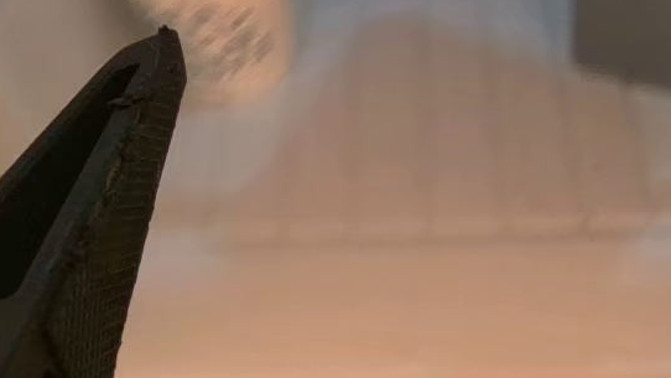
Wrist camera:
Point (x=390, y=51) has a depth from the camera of 0.366 m.
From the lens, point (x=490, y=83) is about 0.350 m away.
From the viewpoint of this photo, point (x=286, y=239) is 0.325 m away.
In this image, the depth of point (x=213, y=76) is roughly 0.343 m.
